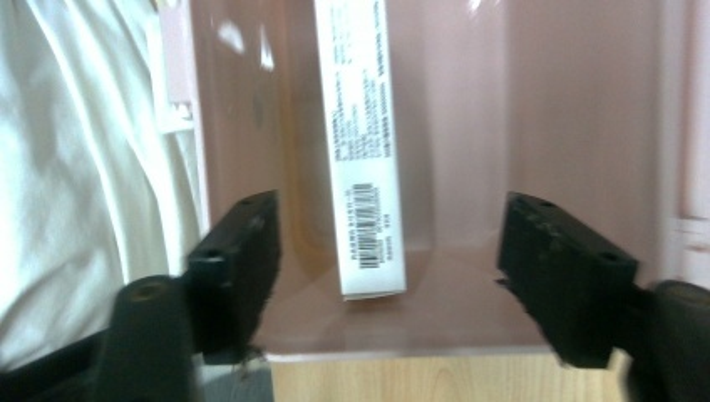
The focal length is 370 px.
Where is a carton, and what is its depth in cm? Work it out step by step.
Position in the image: (364, 126)
Opposite edges: (329, 150), (395, 145)
Size in pixels = √((395 - 329)² + (150 - 145)²) = 66 px
Physical size ≈ 2.9 cm
Distance from the camera = focal length × physical size / size in pixels = 370 × 2.9 / 66 = 16.3 cm
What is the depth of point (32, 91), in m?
0.235
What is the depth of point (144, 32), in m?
0.241
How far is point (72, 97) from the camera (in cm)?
24.2
